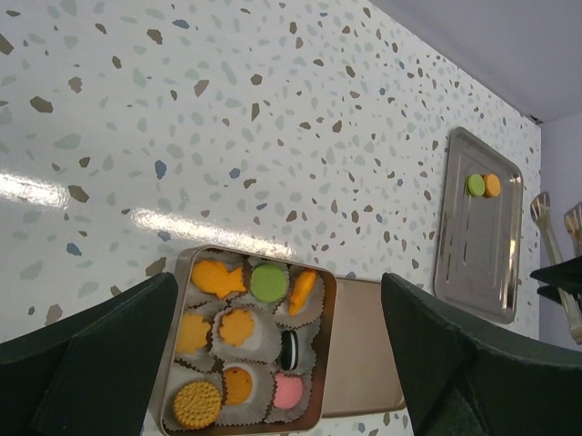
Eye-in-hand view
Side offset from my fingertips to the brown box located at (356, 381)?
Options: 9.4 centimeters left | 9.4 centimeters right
9.4 centimeters right

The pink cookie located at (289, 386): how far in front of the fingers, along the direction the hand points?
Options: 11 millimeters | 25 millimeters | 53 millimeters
53 millimeters

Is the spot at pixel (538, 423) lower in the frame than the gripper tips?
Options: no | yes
yes

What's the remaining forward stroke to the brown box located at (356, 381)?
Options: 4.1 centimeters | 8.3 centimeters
8.3 centimeters

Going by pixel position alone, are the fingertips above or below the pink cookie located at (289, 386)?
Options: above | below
above

